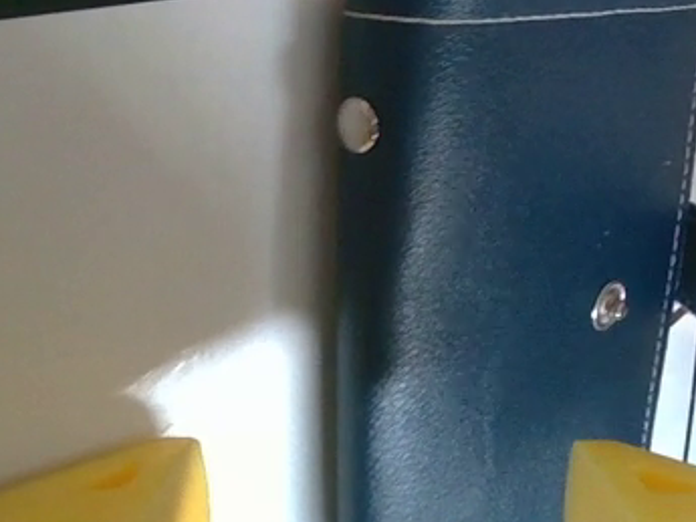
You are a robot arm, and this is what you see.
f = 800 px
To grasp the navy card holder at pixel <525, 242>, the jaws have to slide right.
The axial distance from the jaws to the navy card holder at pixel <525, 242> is 1.2 inches.
